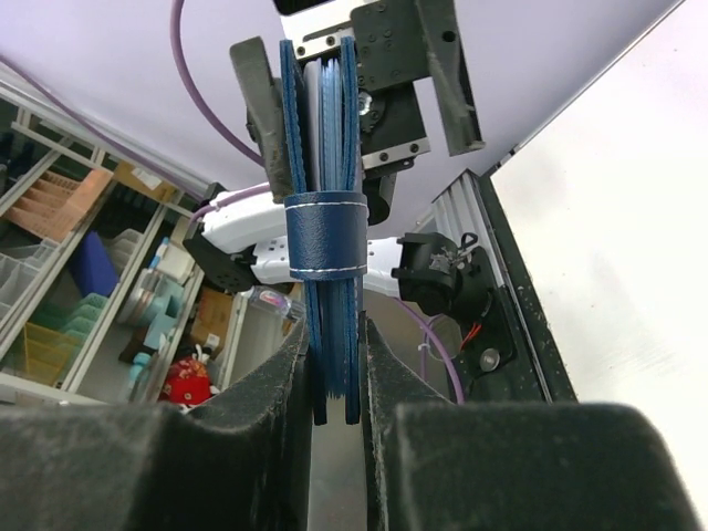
point (331,196) camera depth: 11.8 cm
point (597,34) depth estimate: 62.4 cm
point (231,27) camera range: 61.1 cm
farther of point (118,301) and point (430,381): point (118,301)
spatial distance point (410,25) to point (179,333): 230.5 cm
estimated depth of point (179,333): 229.3 cm
